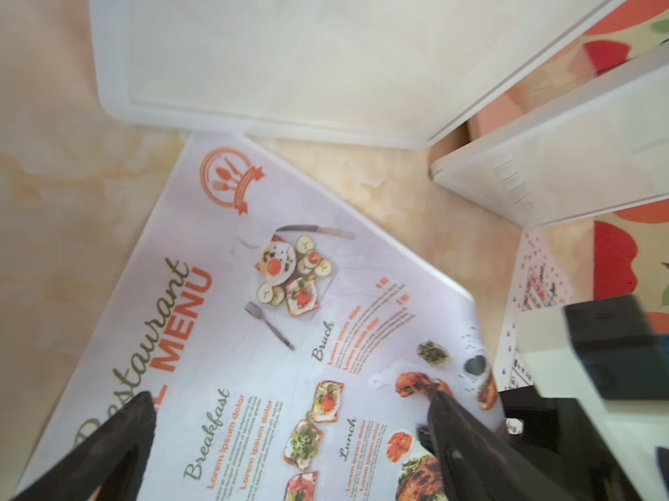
<question>Which direction should the gripper move sideways to line up with the paper at pixel (539, 286)?</question>
<answer>right</answer>
<question>do the fingertips overshoot the menu at pixel (288, 332) when the gripper goes 150 mm forward? Write 1 for yes and 0 for no.</question>
<answer>1</answer>
<question>Does moving the menu at pixel (288, 332) to where the paper at pixel (539, 286) is mean moving it farther from the camera or closer to the camera?</question>
<answer>farther</answer>
